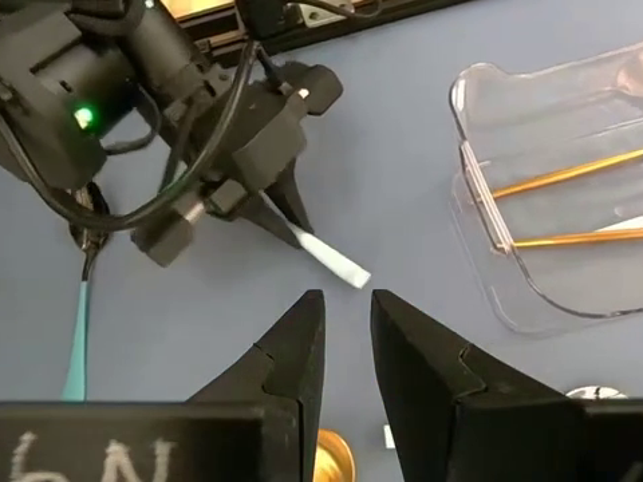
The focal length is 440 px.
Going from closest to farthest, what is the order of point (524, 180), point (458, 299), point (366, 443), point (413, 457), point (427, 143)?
1. point (413, 457)
2. point (366, 443)
3. point (458, 299)
4. point (524, 180)
5. point (427, 143)

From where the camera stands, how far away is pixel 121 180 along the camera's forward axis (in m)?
0.411

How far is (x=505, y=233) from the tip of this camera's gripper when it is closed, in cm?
15.6

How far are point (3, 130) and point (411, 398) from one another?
0.720 ft

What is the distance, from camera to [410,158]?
1.232 feet

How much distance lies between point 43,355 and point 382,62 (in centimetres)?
39.9

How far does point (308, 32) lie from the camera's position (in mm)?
432

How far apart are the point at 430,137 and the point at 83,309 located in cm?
33.0

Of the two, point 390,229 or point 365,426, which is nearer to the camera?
point 365,426

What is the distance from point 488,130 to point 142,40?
27.8cm

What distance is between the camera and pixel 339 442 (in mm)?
277

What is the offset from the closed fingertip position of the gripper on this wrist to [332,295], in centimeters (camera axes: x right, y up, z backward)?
(0.0, -2.4, -22.8)

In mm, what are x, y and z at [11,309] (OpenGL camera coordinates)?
(-271, -60, -373)

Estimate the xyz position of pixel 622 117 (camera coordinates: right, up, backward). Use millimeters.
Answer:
(249, 103, -360)

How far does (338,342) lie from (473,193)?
0.478ft

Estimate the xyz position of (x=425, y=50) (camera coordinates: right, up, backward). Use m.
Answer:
(0.100, 0.185, -0.420)

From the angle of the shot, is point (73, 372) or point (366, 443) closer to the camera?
point (366, 443)

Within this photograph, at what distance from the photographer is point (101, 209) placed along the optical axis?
38.2cm

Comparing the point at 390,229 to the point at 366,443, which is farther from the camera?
the point at 390,229

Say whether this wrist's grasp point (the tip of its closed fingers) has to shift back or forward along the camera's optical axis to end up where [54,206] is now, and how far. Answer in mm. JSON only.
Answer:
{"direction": "forward", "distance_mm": 112}

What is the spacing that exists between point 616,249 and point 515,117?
0.444 ft

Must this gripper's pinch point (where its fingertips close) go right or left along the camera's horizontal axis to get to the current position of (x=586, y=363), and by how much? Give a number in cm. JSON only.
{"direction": "right", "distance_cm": 16.9}

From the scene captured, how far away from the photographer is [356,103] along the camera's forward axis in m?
0.406

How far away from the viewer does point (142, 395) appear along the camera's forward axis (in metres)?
0.328

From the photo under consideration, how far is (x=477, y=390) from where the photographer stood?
0.202ft

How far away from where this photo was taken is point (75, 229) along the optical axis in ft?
1.243

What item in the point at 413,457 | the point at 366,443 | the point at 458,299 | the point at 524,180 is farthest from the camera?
the point at 524,180
